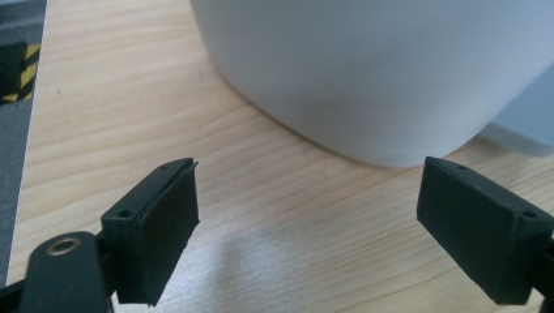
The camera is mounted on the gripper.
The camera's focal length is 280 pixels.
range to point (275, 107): 151 mm
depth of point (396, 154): 134 mm
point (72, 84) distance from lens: 182 mm
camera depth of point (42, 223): 134 mm
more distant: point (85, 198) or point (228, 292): Point (85, 198)
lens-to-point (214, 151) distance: 155 mm
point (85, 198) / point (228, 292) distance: 86 mm
